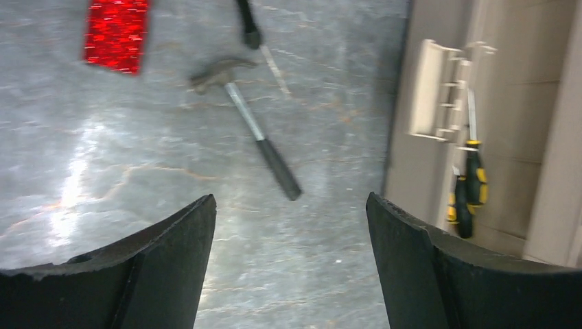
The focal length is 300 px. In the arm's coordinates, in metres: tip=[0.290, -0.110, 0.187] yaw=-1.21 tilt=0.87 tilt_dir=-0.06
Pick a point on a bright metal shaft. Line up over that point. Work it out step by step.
Bright metal shaft: at (231, 87)
Where the gripper would land: (220, 167)
Error right in the image ≈ 0.012 m
Error up in the image ≈ 0.080 m
Image right, in the arm's axes = (cos(yaw), sin(yaw)) = (cos(-1.21), sin(-1.21)) = (0.353, -0.936)
Image up, in the arm's axes = (-sin(yaw), cos(yaw)) = (0.936, 0.353)
Move = error right × image right + error up × image up = 0.012 × (0.353, -0.936) + 0.080 × (0.936, 0.353) = (0.079, 0.017) m
New position = tip + move = (0.290, -0.110) + (0.079, 0.017) = (0.369, -0.093) m
Distance to move = √(0.079² + 0.017²) = 0.081 m
Already lined up (within 0.02 m)? 0.081 ≥ 0.02, so no
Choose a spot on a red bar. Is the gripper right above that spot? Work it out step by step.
Red bar: at (118, 16)
Where the gripper would land: (220, 167)
Error right in the image ≈ -0.081 m
Error up in the image ≈ 0.125 m
Image right, in the arm's axes = (cos(yaw), sin(yaw)) = (cos(-1.21), sin(-1.21)) = (0.353, -0.936)
Image up, in the arm's axes = (-sin(yaw), cos(yaw)) = (0.936, 0.353)
Move = error right × image right + error up × image up = -0.081 × (0.353, -0.936) + 0.125 × (0.936, 0.353) = (0.088, 0.120) m
New position = tip + move = (0.290, -0.110) + (0.088, 0.120) = (0.378, 0.010) m
Distance to move = √(0.088² + 0.120²) = 0.149 m
Lined up (within 0.02 m)? 0.149 ≥ 0.02, so no
